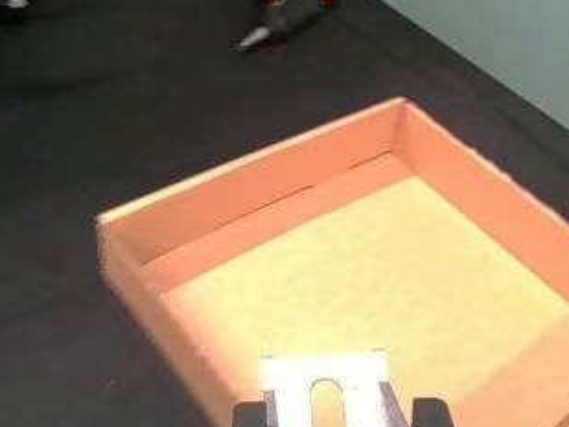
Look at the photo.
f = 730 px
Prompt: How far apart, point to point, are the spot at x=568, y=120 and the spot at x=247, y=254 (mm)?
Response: 580 millimetres.

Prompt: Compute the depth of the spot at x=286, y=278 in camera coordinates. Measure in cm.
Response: 37.3 centimetres.

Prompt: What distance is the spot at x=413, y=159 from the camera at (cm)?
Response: 44.4 centimetres.

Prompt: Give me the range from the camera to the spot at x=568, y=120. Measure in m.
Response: 0.829 metres.

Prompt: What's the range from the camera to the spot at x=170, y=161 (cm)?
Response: 42.9 centimetres.

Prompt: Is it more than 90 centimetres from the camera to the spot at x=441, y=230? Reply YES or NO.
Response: NO.

